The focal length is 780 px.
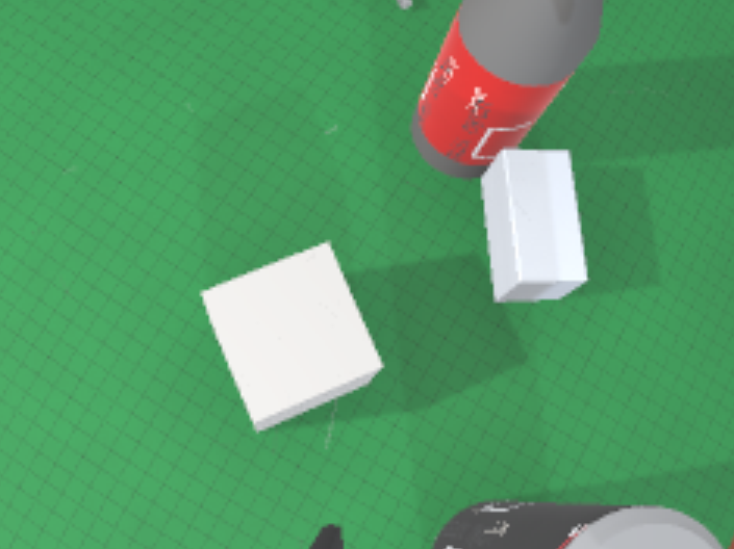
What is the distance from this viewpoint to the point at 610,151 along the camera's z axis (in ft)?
1.11

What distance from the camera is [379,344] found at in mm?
302

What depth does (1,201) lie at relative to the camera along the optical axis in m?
0.30

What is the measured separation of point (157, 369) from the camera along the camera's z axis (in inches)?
11.39

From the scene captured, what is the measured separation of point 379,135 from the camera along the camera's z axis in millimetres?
326

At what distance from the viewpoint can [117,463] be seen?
0.912 feet

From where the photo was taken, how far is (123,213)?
0.995 feet
